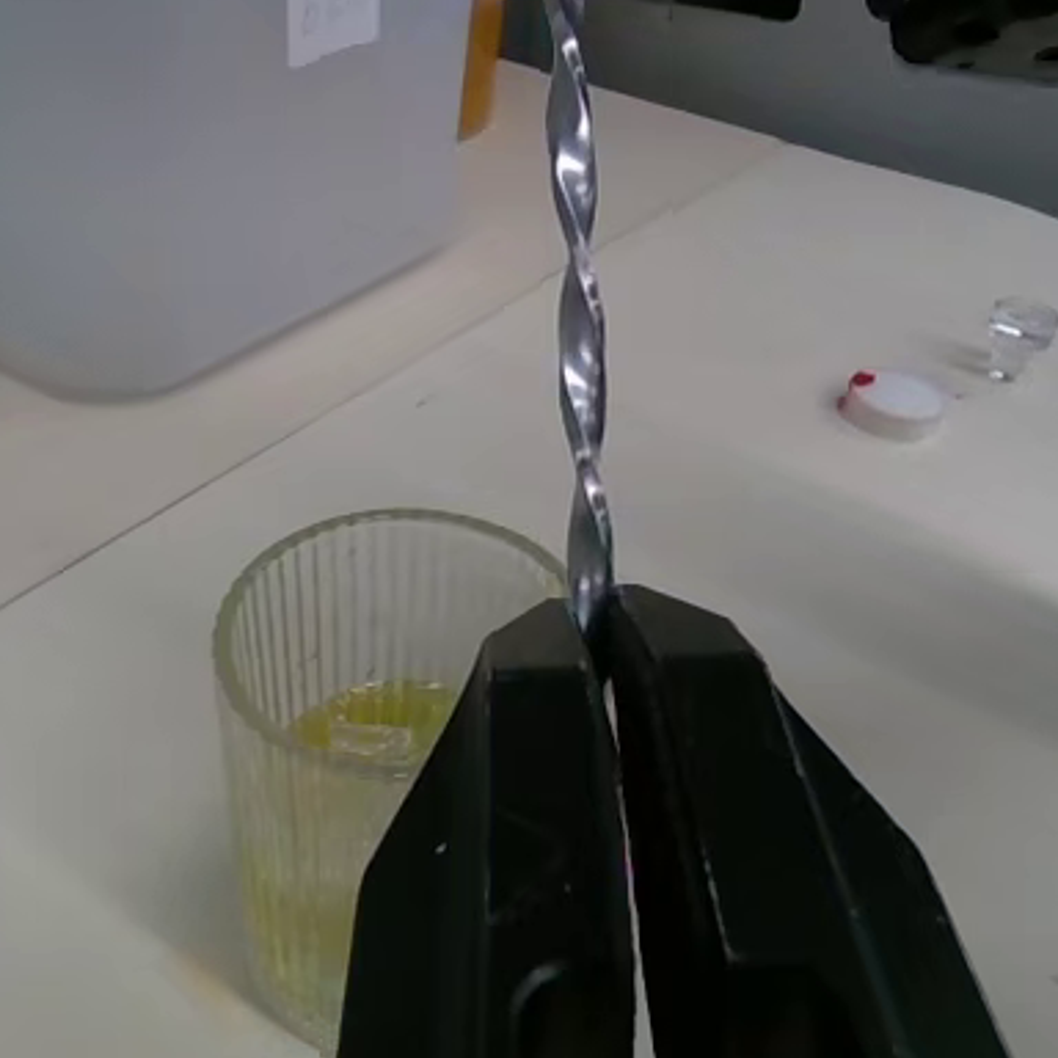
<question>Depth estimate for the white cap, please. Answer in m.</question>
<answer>0.430</answer>
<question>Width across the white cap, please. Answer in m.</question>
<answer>0.042</answer>
